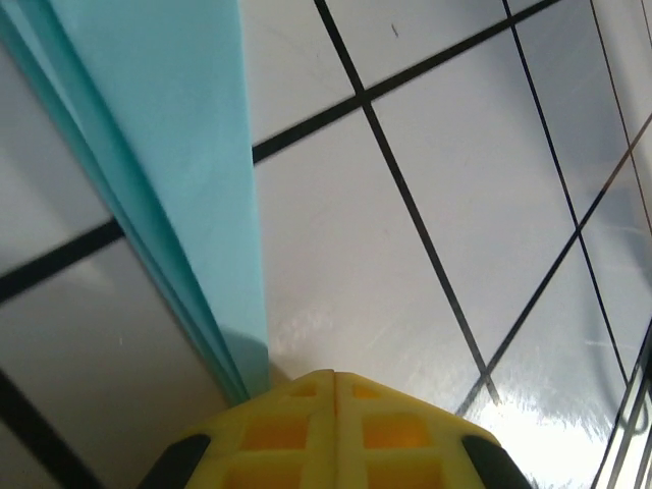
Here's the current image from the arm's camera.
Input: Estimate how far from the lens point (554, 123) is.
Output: 18.4 cm
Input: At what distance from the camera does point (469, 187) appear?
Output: 13.9 cm
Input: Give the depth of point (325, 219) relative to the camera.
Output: 10.1 cm
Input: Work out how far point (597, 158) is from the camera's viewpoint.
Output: 21.3 cm
